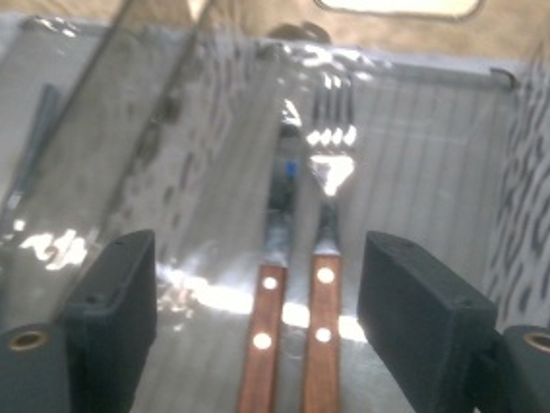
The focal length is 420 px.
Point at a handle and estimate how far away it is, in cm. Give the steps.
Position in the image: (256, 398)
Endpoints: (244, 364), (275, 367)
Span in the image = √((275 − 244)² + (367 − 364)²) = 31 px
Physical span ≈ 1.3 cm
Distance = focal length × physical span / span in the image = 420 × 1.3 / 31 = 17.6 cm
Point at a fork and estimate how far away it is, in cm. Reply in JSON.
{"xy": [334, 132], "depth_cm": 24.1}
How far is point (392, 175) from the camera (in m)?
0.225
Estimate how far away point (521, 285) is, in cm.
15.4
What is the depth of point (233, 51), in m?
0.231
